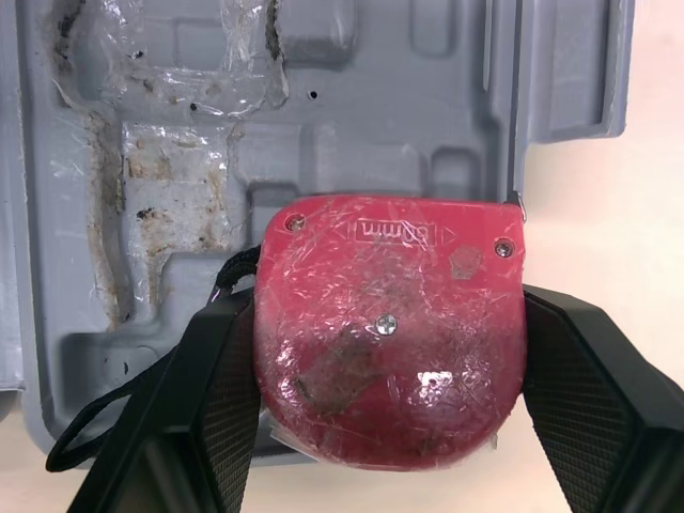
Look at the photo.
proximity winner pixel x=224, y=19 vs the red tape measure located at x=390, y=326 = red tape measure located at x=390, y=326
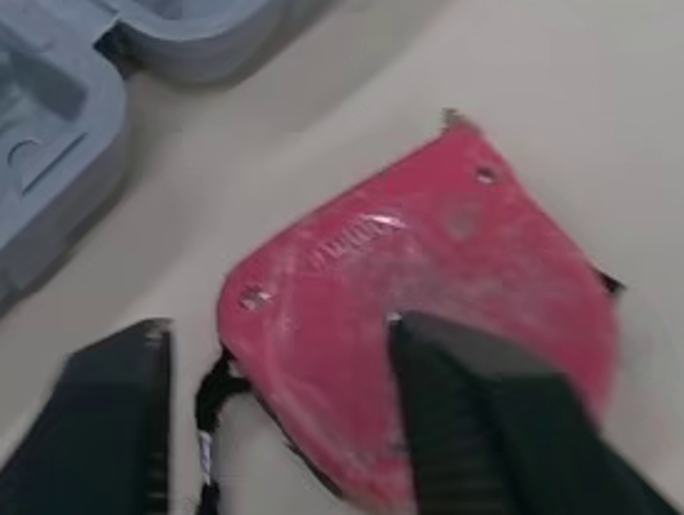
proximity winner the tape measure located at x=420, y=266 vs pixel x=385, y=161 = tape measure located at x=420, y=266
